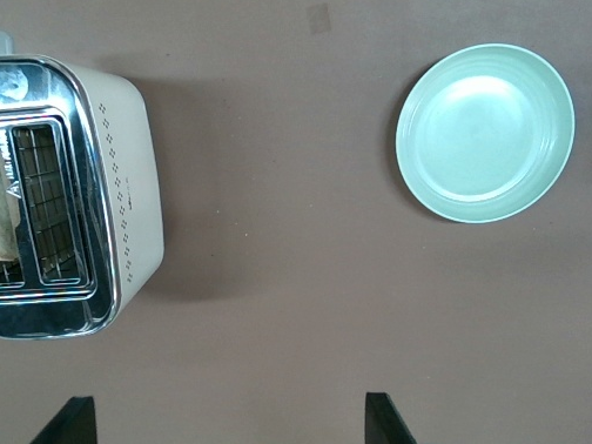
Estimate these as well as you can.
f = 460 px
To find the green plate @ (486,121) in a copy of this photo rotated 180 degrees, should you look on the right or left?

left

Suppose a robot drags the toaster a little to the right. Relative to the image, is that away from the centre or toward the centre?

toward the centre

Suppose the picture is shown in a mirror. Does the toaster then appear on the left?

no

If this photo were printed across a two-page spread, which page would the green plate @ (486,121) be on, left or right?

right

